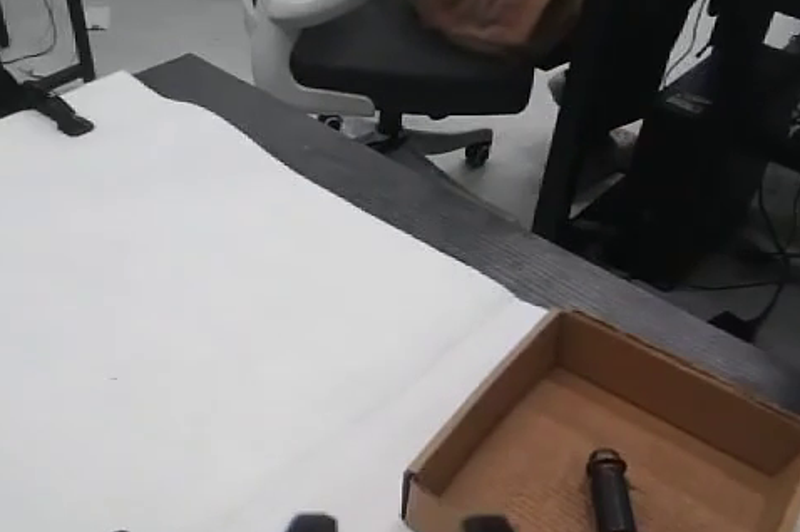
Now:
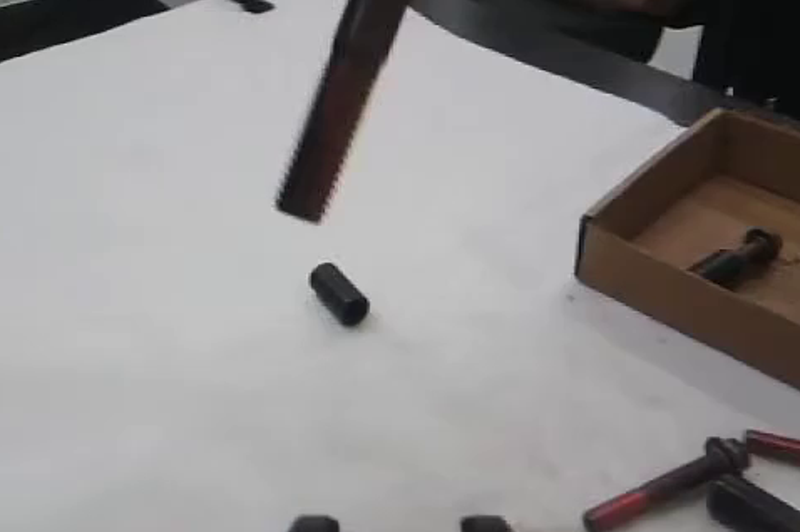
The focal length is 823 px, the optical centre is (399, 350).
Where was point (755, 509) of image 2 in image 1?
out of view
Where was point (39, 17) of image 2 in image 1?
out of view
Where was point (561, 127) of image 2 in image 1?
[399, 302]
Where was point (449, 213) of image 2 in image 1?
[269, 428]
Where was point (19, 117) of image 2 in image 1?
out of view
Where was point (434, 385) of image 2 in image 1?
out of view
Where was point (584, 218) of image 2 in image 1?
[407, 474]
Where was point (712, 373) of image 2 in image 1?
out of view
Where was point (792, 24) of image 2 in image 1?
[654, 80]
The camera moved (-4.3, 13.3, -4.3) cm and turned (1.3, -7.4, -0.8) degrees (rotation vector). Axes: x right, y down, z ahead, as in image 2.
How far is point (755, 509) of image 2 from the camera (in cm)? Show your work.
Match in image 1: out of view, so can't triangulate
Depth ≈ 31.9 cm
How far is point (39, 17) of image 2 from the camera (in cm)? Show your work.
Match in image 1: out of view, so can't triangulate
Depth ≈ 105.0 cm
